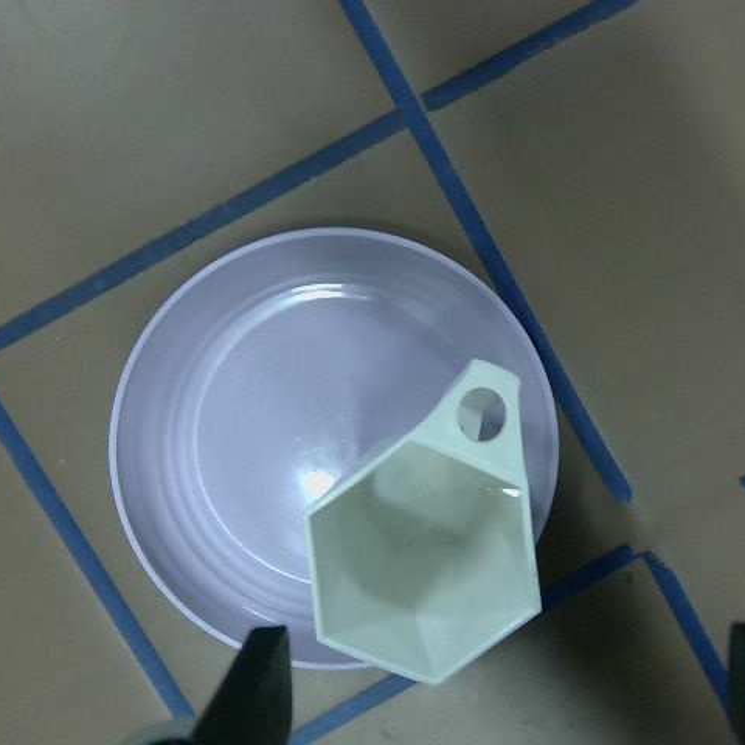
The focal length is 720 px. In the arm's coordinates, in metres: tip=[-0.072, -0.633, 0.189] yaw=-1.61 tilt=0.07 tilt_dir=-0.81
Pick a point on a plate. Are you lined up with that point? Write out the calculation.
Plate: pixel (309, 345)
Spot straight below the gripper: (465, 472)
Gap right in the picture ≈ -0.072 m
Gap up in the picture ≈ 0.062 m
Picture right, in the arm's axes = (cos(yaw), sin(yaw)) = (cos(-1.61), sin(-1.61)) = (-0.039, -0.999)
Picture up, in the arm's axes = (-sin(yaw), cos(yaw)) = (0.999, -0.039)
Move = gap right · picture right + gap up · picture up = -0.072 · (-0.039, -0.999) + 0.062 · (0.999, -0.039) = (0.065, 0.070) m
Goal = tip + move = (-0.072, -0.633) + (0.065, 0.070) = (-0.007, -0.563) m
Length of the move = √(0.065² + 0.070²) = 0.096 m
Lined up (within 0.02 m)? 0.096 ≥ 0.02, so no
